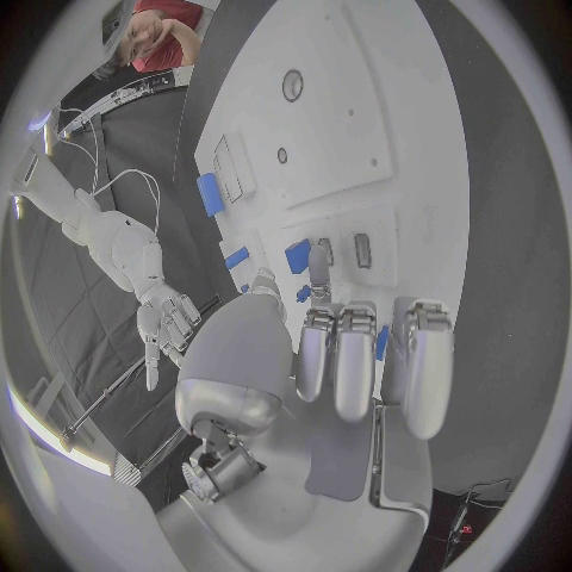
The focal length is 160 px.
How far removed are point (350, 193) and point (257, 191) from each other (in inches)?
4.79

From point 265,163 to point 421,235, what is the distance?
15.6 cm

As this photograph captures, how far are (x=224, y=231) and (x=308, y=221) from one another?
234mm

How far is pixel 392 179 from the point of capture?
0.272 feet

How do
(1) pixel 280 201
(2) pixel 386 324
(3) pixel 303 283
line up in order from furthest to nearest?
1. (3) pixel 303 283
2. (1) pixel 280 201
3. (2) pixel 386 324

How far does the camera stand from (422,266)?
91 mm

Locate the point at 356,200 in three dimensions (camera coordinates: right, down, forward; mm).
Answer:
(50, -52, 109)

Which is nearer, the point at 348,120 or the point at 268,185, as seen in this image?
the point at 348,120

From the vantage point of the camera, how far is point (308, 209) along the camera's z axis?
146 millimetres

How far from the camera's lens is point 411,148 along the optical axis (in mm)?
65

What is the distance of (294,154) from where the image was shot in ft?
0.410

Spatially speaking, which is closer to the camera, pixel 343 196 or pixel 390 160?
pixel 390 160

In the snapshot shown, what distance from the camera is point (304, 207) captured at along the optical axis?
0.486 feet

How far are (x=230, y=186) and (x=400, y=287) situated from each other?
0.216 m

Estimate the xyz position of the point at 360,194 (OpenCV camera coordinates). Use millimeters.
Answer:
(52, -54, 104)

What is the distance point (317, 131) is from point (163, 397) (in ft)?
4.688

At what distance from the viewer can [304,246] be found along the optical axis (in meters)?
0.154

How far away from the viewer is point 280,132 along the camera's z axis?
12.3 cm

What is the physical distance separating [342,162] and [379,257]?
0.063 metres

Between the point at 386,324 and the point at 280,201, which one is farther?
the point at 280,201

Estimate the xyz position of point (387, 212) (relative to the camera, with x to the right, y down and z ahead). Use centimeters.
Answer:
(6.5, -3.9, 9.1)

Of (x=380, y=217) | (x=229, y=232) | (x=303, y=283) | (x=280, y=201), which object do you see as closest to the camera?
(x=380, y=217)

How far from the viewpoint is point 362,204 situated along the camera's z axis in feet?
0.350
